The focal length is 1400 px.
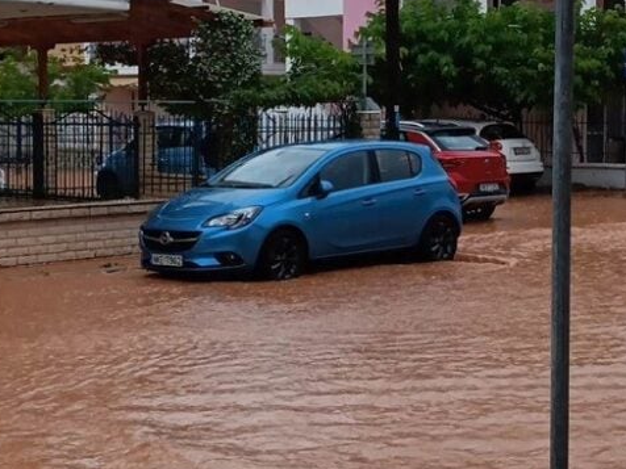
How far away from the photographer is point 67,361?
1166 cm

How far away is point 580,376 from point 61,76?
32630 millimetres

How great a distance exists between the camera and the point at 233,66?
24026 millimetres

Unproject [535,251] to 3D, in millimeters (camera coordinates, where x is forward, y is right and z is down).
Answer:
(20000, 3190, 245)

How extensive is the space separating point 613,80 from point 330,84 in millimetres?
10466

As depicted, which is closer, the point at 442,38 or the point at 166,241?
the point at 166,241

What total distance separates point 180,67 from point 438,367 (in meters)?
15.1

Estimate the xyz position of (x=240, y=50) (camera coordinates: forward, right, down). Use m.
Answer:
(24.14, -1.26, -3.17)

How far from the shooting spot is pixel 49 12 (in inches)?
863

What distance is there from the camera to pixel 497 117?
33.0 m

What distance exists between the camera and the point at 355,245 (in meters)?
17.2

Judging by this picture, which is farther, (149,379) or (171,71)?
(171,71)

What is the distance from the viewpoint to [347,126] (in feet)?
76.8

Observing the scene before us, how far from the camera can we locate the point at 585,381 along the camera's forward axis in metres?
10.7

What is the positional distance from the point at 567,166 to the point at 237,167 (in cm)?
1322

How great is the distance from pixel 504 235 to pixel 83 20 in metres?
7.95

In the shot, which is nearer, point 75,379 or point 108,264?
point 75,379

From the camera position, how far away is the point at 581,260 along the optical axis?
749 inches

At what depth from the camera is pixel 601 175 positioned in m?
32.9

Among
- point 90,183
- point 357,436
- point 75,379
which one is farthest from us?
point 90,183

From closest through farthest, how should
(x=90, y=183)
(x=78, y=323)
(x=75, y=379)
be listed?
1. (x=75, y=379)
2. (x=78, y=323)
3. (x=90, y=183)

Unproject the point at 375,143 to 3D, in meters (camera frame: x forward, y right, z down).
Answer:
(17.78, 0.79, -1.15)

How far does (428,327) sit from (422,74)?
18.7 metres
